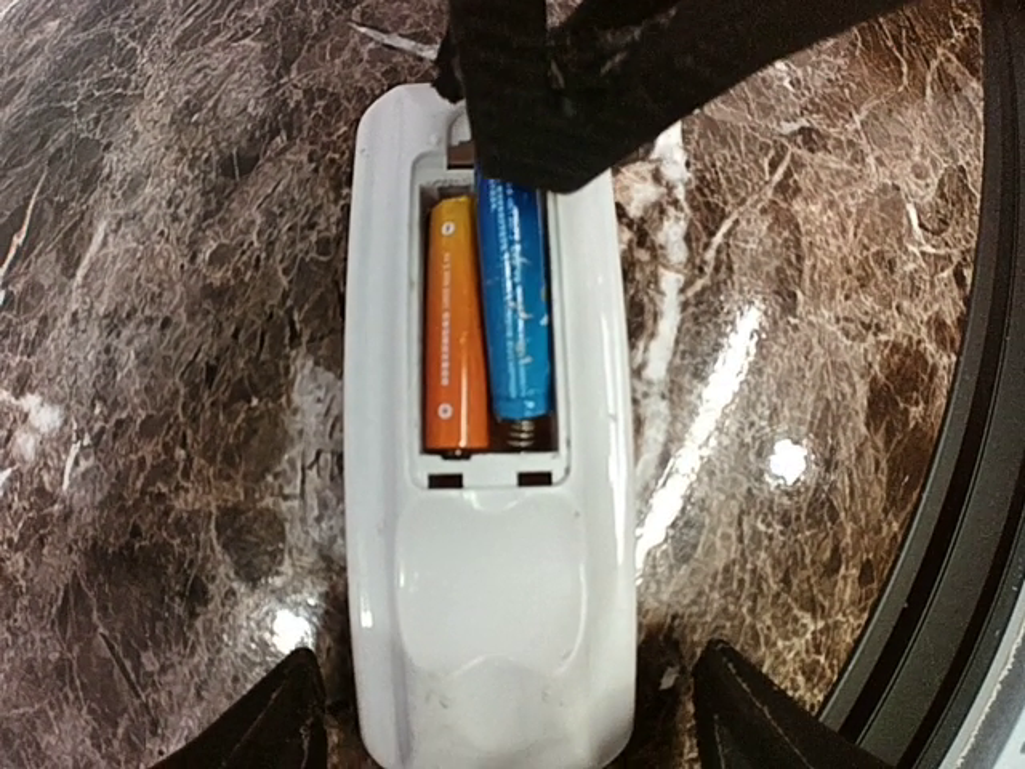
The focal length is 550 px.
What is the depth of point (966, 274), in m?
0.114
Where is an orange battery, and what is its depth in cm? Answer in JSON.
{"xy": [454, 329], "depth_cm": 8.8}
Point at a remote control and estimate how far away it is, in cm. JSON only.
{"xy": [481, 609], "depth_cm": 8.0}
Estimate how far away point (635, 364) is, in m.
0.107
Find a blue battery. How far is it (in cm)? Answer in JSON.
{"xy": [516, 305], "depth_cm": 8.6}
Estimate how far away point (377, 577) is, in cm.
8.2
